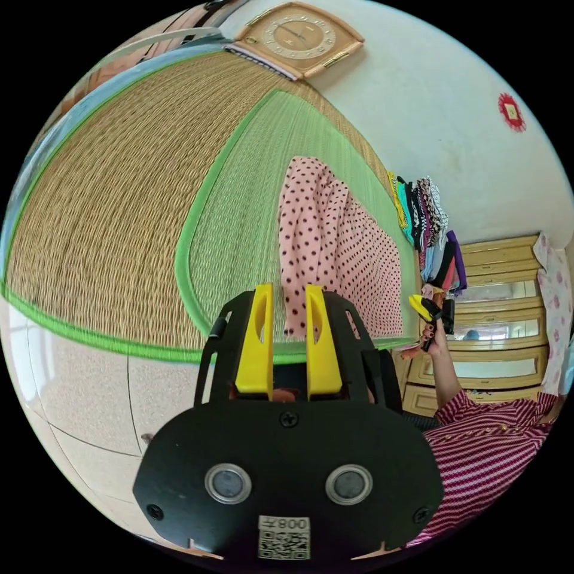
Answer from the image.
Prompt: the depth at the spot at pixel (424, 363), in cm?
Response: 134.6 centimetres

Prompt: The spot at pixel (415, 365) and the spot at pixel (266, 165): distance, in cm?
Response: 212.3 centimetres

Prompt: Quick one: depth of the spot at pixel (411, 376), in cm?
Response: 143.3 centimetres

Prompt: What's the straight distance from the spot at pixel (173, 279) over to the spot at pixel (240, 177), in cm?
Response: 17.8 centimetres

